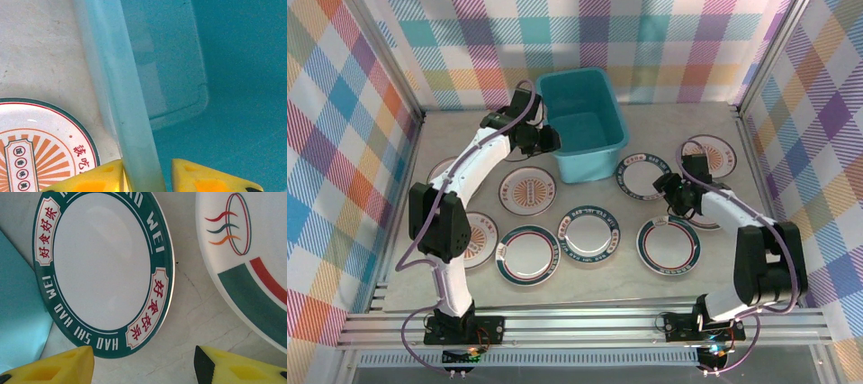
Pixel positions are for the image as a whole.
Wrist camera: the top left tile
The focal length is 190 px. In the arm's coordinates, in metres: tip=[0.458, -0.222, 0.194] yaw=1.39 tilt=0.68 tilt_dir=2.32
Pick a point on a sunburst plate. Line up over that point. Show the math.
Sunburst plate: pixel (38, 154)
Going straight down, the gripper lands at: (148, 168)
Gap right in the picture ≈ -0.058 m
Gap up in the picture ≈ -0.020 m, after correcting for the viewing angle (in raw pixels, the point is above the landing spot)
Picture right, in the arm's axes = (cos(yaw), sin(yaw)) = (cos(1.39), sin(1.39)) = (0.180, 0.984)
Picture up, in the arm's axes = (-sin(yaw), cos(yaw)) = (-0.984, 0.180)
Move = gap right × picture right + gap up × picture up = -0.058 × (0.180, 0.984) + (-0.020) × (-0.984, 0.180) = (0.009, -0.061) m
New position = tip + move = (0.458, -0.222) + (0.009, -0.061) = (0.467, -0.283) m
Distance to move = √(0.009² + (-0.061)²) = 0.062 m
Lined up already (within 0.02 m)? 0.062 ≥ 0.02, so no
